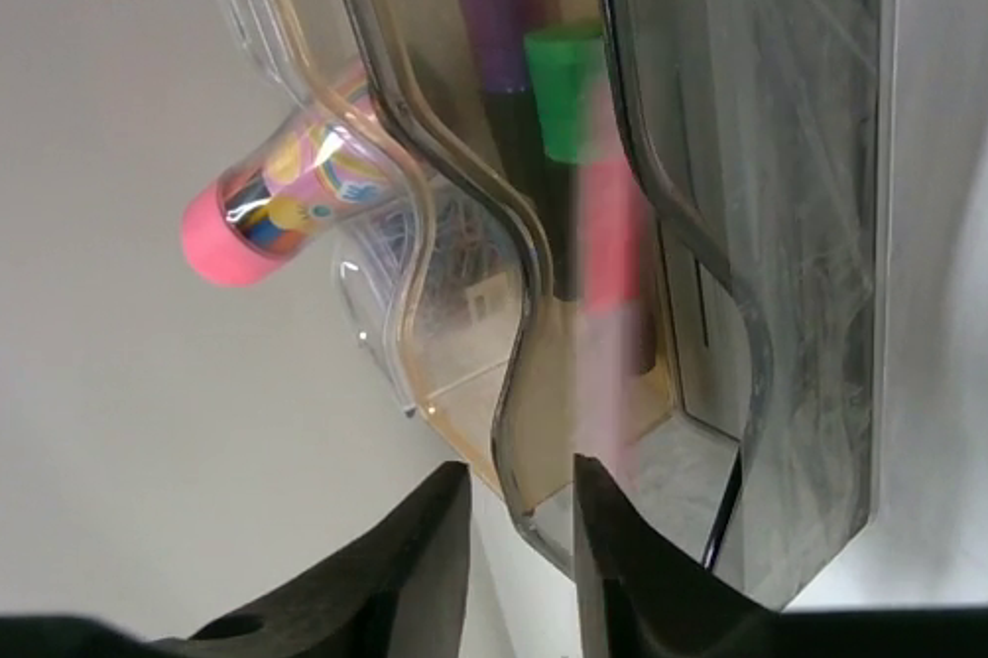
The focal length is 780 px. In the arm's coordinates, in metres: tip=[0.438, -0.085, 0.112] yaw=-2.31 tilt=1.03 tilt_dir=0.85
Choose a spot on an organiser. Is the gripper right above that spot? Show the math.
Organiser: pixel (802, 286)
Spot straight below the gripper: (839, 306)
Error right in the picture ≈ 0.006 m (measured in the arm's xy plane; from this camera angle, the point appears left of the landing spot)
Error up in the picture ≈ 0.024 m
Picture right, in the arm's axes = (cos(yaw), sin(yaw)) = (cos(-2.31), sin(-2.31)) = (-0.674, -0.739)
Picture up, in the arm's axes = (-sin(yaw), cos(yaw)) = (0.739, -0.674)
Move = error right * picture right + error up * picture up = 0.006 * (-0.674, -0.739) + 0.024 * (0.739, -0.674) = (0.014, -0.021) m
New position = tip + move = (0.438, -0.085) + (0.014, -0.021) = (0.452, -0.106) m
Length of the move = sqrt(0.014^2 + (-0.021)^2) = 0.025 m
Lined up (within 0.02 m)? 0.025 >= 0.02, so no
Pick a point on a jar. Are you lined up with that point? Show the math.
Jar: pixel (290, 199)
Spot straight below the gripper: (839, 306)
Error right in the picture ≈ -0.172 m
Error up in the picture ≈ -0.050 m (measured in the arm's xy plane; from this camera angle, the point appears above the landing spot)
Picture right, in the arm's axes = (cos(yaw), sin(yaw)) = (cos(-2.31), sin(-2.31)) = (-0.674, -0.739)
Picture up, in the arm's axes = (-sin(yaw), cos(yaw)) = (0.739, -0.674)
Move = error right * picture right + error up * picture up = -0.172 * (-0.674, -0.739) + (-0.050) * (0.739, -0.674) = (0.079, 0.161) m
New position = tip + move = (0.438, -0.085) + (0.079, 0.161) = (0.517, 0.076) m
Length of the move = sqrt(0.079^2 + 0.161^2) = 0.179 m
Lined up (within 0.02 m)? 0.179 >= 0.02, so no
